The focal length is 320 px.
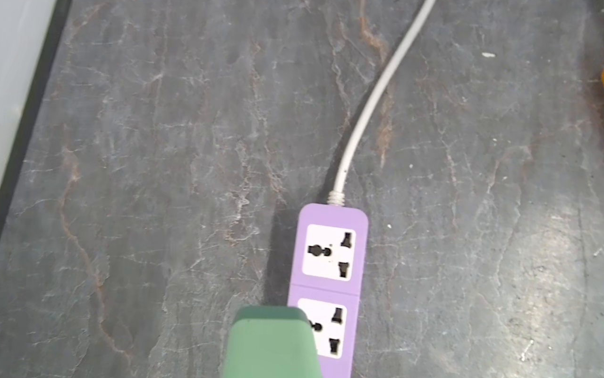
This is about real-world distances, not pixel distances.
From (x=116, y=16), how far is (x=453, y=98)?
0.311 metres

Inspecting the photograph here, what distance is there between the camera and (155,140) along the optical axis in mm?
281

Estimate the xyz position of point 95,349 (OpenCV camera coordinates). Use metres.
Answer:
(-0.183, 0.132, 0.250)

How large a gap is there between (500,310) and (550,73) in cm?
16.8

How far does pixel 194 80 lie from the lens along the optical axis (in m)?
0.289

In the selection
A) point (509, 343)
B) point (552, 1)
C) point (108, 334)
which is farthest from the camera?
point (552, 1)

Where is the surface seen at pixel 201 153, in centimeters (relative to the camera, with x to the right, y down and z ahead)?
(-8.9, -2.8, 27.6)

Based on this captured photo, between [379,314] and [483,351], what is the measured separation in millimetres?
75

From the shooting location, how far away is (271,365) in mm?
74

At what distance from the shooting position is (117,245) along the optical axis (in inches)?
10.46

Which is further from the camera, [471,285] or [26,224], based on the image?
[26,224]

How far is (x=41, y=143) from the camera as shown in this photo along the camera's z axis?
29.1cm

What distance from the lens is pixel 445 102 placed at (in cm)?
26.7

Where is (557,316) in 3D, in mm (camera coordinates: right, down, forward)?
(178, 85, 232)

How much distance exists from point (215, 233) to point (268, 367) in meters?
0.200

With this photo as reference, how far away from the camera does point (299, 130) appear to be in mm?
273

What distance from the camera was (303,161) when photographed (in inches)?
10.52

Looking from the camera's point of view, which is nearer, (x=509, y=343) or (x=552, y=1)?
(x=509, y=343)

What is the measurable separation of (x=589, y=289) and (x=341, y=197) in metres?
0.181

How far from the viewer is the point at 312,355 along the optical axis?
8.0 cm

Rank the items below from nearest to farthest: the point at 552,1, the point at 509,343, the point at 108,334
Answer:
1. the point at 509,343
2. the point at 108,334
3. the point at 552,1

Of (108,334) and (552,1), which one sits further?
(552,1)

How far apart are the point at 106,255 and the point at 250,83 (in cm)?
19.2
